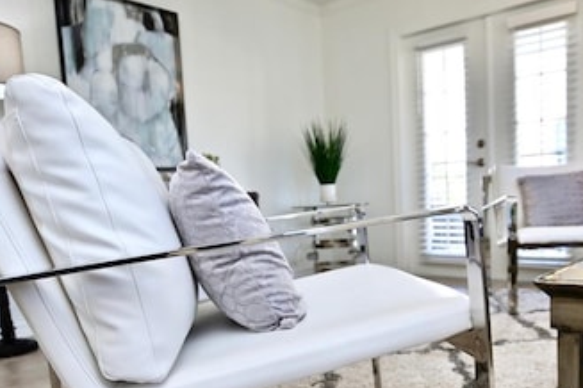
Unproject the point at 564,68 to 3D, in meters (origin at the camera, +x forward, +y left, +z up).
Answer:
(3.40, -1.76, 0.80)

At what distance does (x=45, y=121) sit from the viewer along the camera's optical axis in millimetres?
763

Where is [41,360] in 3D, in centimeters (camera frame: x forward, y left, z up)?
(230, 105, -72)

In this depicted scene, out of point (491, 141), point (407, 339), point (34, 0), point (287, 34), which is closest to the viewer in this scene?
point (407, 339)

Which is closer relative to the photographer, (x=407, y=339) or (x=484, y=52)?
(x=407, y=339)

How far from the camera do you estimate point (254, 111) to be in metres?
4.11

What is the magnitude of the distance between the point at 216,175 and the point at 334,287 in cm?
41

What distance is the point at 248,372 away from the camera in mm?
745

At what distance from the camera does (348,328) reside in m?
0.83

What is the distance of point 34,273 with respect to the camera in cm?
69

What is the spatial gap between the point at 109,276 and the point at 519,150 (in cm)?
339

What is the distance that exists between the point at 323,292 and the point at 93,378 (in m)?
0.54

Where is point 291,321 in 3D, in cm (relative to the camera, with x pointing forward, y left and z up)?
(90, 0, -22)

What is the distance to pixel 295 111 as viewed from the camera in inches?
174

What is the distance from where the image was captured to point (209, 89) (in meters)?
3.82

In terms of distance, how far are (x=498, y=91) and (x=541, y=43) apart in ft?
1.29

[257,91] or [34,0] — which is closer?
[34,0]

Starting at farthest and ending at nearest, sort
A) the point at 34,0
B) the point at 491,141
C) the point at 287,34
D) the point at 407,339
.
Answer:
the point at 287,34 > the point at 491,141 > the point at 34,0 > the point at 407,339

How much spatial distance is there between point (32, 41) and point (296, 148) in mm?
2003

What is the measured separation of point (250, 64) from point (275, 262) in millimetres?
3361

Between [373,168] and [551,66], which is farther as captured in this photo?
[373,168]

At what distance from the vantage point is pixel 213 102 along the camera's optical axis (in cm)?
383

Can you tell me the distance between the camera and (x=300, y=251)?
4108 mm
